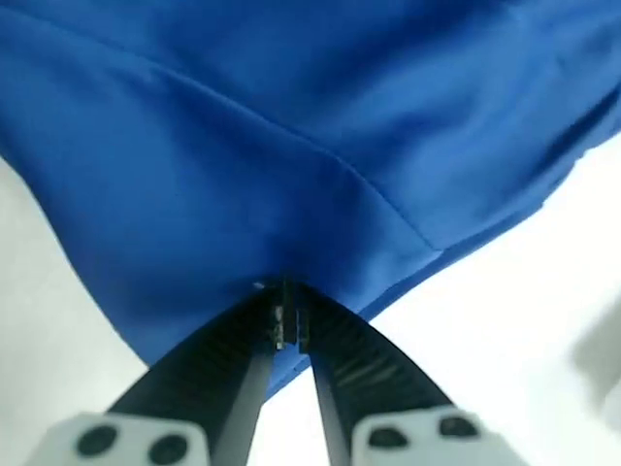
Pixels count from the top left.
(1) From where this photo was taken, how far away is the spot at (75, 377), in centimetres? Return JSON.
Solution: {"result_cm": 13.5}
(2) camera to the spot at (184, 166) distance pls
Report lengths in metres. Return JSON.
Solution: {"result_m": 0.117}
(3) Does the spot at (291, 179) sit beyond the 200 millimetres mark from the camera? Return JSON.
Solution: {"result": false}
